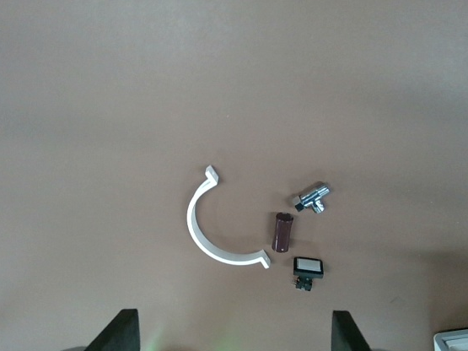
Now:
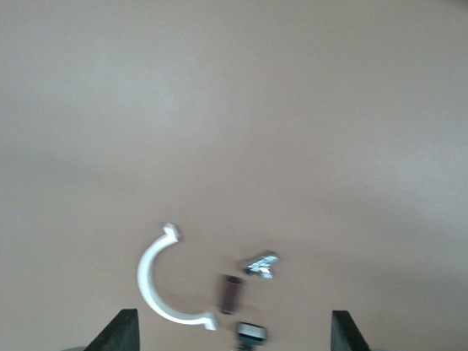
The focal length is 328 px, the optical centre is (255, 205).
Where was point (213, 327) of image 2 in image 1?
[269, 265]
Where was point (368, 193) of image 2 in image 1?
[435, 101]
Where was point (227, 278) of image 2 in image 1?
[277, 216]
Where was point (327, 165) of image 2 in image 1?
[383, 73]
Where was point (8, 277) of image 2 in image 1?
[62, 237]
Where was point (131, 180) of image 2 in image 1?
[159, 124]
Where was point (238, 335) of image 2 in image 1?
[294, 270]
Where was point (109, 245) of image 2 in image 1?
[149, 196]
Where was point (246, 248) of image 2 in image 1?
[294, 182]
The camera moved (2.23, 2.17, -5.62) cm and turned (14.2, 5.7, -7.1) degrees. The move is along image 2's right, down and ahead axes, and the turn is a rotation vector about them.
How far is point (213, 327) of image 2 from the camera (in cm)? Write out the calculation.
Match in image 1: (269, 265)
Lens distortion: small
Without the rotation = (269, 265) rotated by (-14.2, -5.7, 7.1) degrees = (223, 354)
Disparity in y = 354 - 327 = 27 px
Pixels from centre = 354 - 205 = 149 px
Depth = (focal length · move down - pixels from centre · move ahead) / disparity = (328 · 2.17 - 149 · (-5.62)) / 27 = (711.76 - (-837.38)) / 27 = 1549.14 / 27 = 57.4 cm
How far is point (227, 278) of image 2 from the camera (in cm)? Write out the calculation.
Match in image 1: (277, 216)
Lens distortion: small
Without the rotation = (277, 216) rotated by (-14.2, -5.7, 7.1) degrees = (238, 300)
Disparity in y = 300 - 278 = 22 px
Pixels from centre = 300 - 205 = 95 px
Depth = (focal length · move down - pixels from centre · move ahead) / disparity = (328 · 2.17 - 95 · (-5.62)) / 22 = (711.76 - (-533.9)) / 22 = 1245.66 / 22 = 56.6 cm
